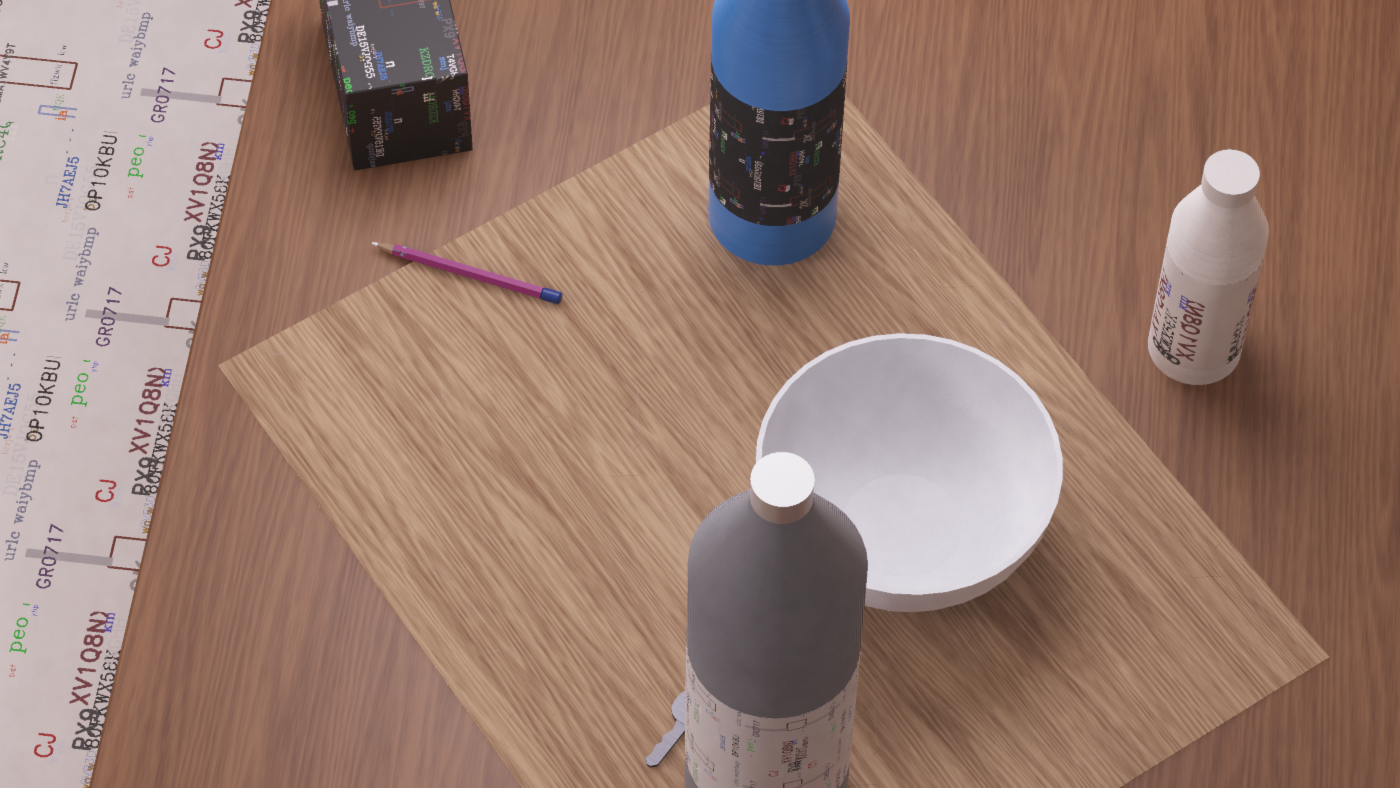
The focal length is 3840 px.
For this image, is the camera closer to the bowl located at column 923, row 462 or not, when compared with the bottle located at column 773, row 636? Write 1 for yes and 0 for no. 0
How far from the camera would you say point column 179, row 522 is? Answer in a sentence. Its depth is about 2.15 metres.
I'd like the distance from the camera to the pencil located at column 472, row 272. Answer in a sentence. That's 2.24 metres.
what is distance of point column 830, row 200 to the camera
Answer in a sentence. The depth is 2.23 metres.
